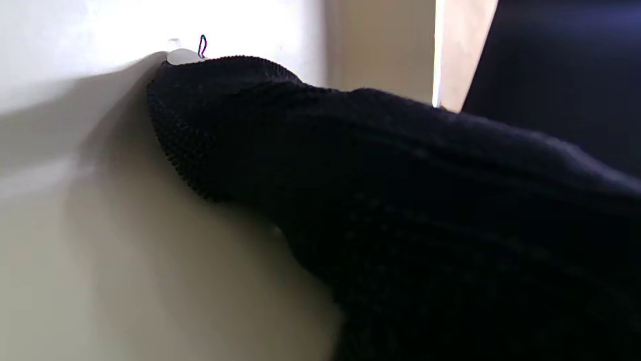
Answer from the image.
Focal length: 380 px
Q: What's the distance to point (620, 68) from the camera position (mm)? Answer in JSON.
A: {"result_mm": 2025}
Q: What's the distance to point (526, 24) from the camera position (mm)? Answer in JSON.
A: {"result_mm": 2264}
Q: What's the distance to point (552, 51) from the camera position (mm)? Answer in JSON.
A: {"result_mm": 2194}
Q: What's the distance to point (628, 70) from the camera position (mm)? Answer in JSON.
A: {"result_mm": 2005}
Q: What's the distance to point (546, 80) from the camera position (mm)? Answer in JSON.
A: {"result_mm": 2189}
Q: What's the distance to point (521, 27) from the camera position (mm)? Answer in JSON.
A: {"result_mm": 2274}
